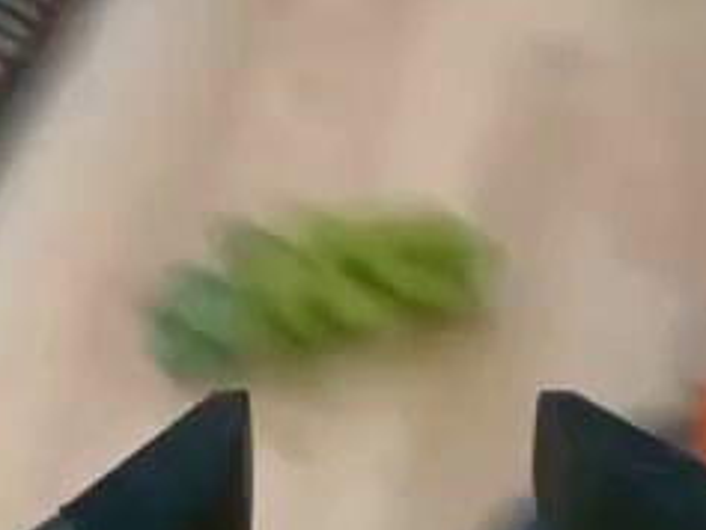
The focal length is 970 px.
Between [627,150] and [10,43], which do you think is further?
[10,43]

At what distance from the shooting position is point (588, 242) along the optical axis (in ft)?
1.453

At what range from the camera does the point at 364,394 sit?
426 millimetres

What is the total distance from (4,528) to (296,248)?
0.187m

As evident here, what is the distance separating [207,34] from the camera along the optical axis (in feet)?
2.001

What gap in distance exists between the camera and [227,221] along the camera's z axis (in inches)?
20.01

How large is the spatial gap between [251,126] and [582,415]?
46.6 cm

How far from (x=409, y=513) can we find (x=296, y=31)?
1.042 ft

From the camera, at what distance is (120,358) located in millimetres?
473

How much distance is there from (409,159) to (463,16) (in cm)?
10.9

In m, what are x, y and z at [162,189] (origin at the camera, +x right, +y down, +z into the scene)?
(-0.108, -0.042, 0.537)

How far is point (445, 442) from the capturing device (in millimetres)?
403

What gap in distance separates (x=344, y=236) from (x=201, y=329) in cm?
7.6

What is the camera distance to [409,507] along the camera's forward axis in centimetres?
39.0

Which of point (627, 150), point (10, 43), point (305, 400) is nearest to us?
point (305, 400)

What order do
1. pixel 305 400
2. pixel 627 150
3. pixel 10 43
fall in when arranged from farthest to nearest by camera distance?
pixel 10 43
pixel 627 150
pixel 305 400

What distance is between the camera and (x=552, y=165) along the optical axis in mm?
475

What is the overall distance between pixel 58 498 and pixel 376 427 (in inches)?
5.95

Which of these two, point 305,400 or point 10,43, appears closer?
point 305,400

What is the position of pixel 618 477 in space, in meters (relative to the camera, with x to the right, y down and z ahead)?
(0.023, 0.018, 0.084)

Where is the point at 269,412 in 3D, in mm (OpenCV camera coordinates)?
(-38, 66, 433)

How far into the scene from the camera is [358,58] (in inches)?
21.98
